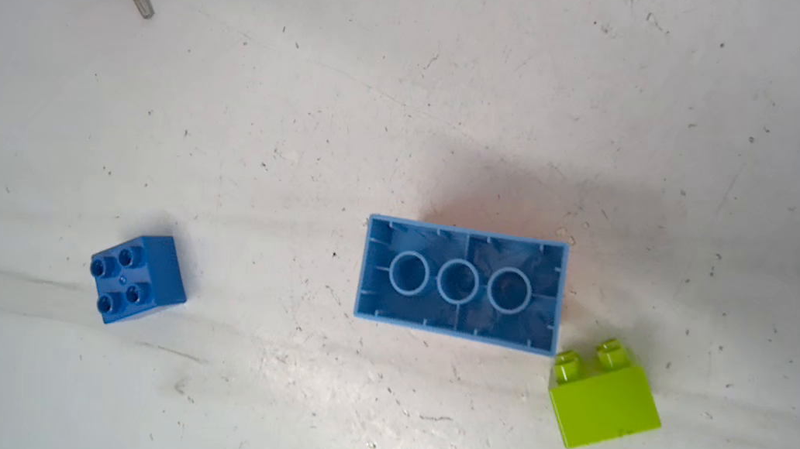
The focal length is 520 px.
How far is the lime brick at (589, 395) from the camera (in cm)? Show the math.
True size ≈ 3.1 cm
Edges: (553, 405), (647, 380)
Size in the image = √((647 - 553)² + (405 - 380)²) = 97 px
Distance = focal length × true size / size in the image = 520 × 3.1 / 97 = 16.6 cm
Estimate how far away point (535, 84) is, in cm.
21.3
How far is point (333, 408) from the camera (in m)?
0.229
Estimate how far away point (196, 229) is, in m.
0.251
